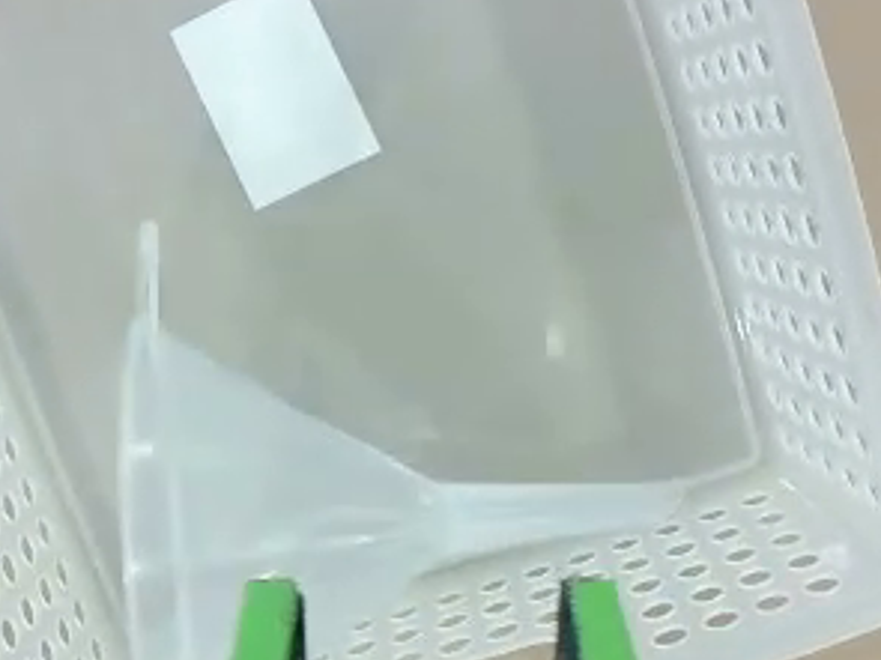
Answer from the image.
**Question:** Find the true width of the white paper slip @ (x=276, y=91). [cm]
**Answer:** It measures about 3.5 cm.

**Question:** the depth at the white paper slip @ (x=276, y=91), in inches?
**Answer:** I'd estimate 10.5 in.

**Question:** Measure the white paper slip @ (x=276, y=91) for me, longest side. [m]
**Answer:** Probably 0.050 m.

